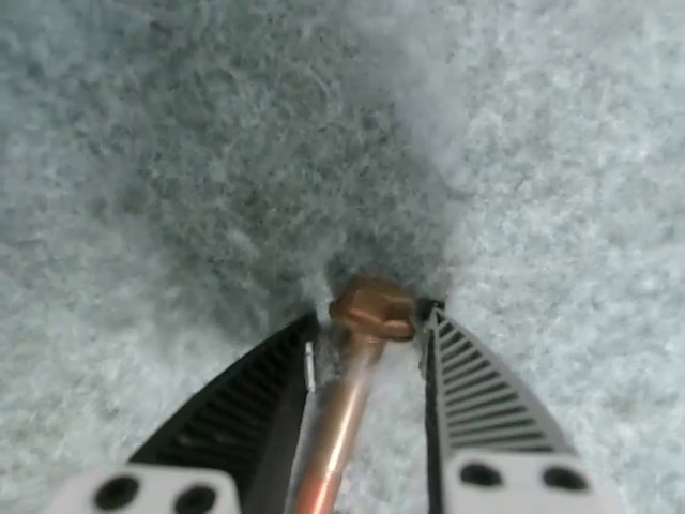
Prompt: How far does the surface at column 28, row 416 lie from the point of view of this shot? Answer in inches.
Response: 4.5 inches

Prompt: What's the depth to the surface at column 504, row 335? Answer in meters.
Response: 0.126 meters

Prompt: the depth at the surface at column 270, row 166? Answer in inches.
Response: 4.5 inches

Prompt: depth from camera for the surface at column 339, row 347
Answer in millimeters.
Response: 118 millimeters

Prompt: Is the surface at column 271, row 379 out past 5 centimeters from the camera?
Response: yes

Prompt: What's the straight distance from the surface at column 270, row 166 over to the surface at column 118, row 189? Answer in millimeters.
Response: 34 millimeters

